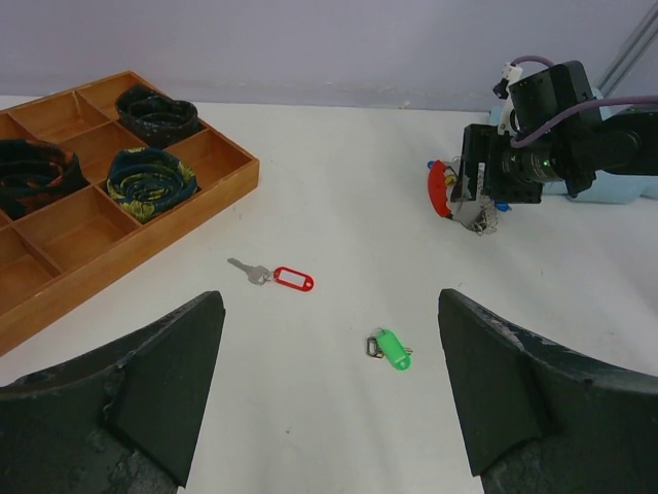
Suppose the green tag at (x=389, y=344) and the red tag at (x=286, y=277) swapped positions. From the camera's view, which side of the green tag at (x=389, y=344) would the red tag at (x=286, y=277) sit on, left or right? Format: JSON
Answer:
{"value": "right"}
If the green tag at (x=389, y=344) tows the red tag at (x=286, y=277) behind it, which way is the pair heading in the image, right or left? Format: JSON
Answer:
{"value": "right"}
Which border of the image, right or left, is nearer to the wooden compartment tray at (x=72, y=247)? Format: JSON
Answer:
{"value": "left"}
